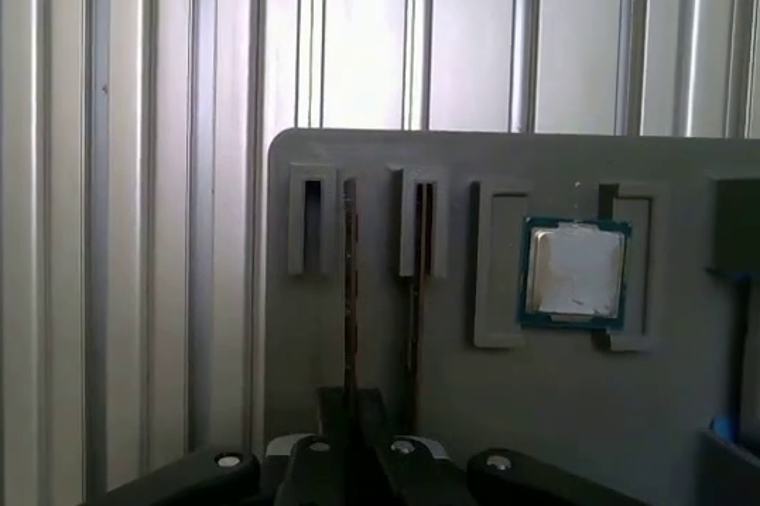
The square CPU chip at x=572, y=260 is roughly 0.035 metres across.
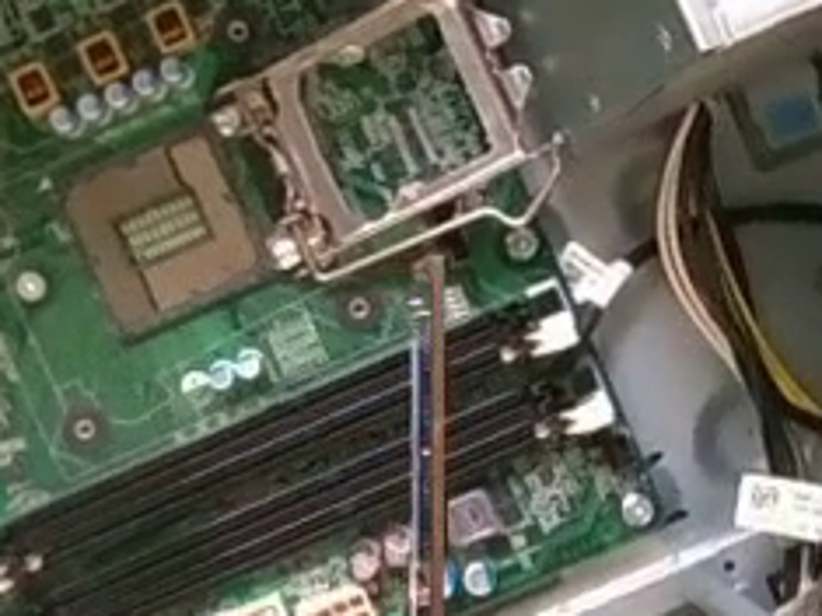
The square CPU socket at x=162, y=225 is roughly 0.040 metres across.
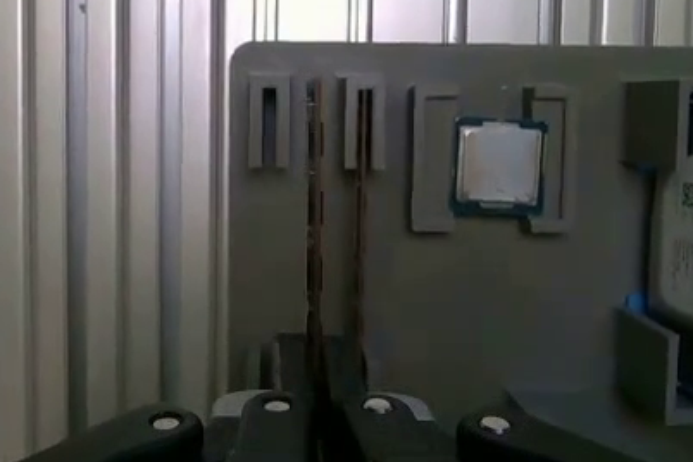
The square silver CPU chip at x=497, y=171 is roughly 0.034 metres across.
